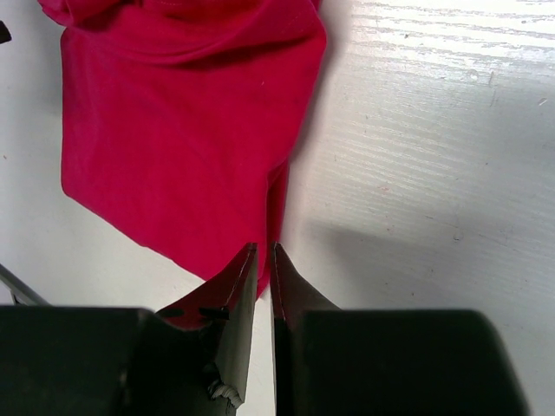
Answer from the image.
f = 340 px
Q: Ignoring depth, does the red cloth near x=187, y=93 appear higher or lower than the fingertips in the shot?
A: higher
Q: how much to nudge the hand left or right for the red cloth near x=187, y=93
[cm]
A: 4.6 left
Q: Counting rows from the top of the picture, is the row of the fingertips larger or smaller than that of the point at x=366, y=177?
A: larger
